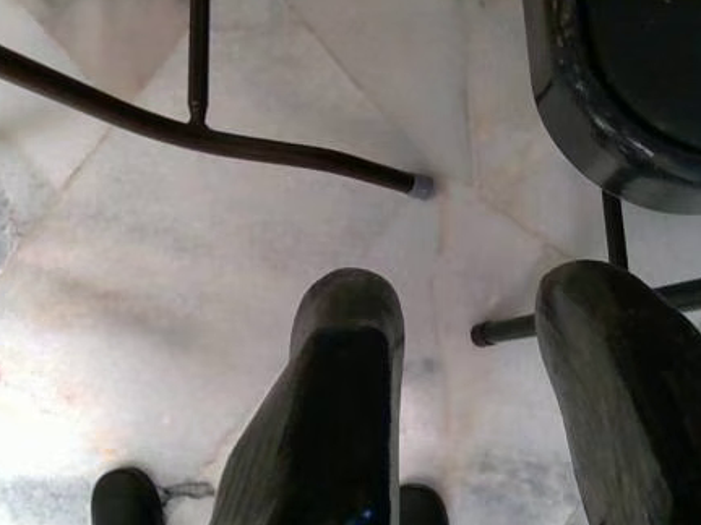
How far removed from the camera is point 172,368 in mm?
684

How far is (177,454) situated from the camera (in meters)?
0.667

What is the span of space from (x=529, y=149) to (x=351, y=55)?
22.2cm

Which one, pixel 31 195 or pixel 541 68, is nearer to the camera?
pixel 541 68

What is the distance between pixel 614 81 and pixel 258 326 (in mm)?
484

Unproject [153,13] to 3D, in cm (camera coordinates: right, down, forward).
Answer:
(-22.5, -28.5, 76.8)

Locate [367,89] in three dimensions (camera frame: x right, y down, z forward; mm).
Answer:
(19, -188, 721)

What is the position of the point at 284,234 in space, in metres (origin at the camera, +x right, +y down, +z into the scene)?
(-0.069, -0.029, 0.697)

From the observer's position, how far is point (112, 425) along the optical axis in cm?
68.1

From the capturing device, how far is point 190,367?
682 millimetres

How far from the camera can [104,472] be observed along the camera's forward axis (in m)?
0.674

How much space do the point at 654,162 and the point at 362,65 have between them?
0.511m

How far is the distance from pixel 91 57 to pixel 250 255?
305 millimetres

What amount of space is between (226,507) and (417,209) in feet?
2.077

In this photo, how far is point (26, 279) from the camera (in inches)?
28.43

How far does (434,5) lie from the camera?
0.730m

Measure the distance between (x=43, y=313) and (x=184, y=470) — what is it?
230 mm

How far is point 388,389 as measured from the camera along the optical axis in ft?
0.260

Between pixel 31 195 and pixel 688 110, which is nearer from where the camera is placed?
pixel 688 110

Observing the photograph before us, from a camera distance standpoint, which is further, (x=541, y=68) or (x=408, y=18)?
(x=408, y=18)

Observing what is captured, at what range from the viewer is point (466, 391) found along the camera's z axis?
0.649 metres
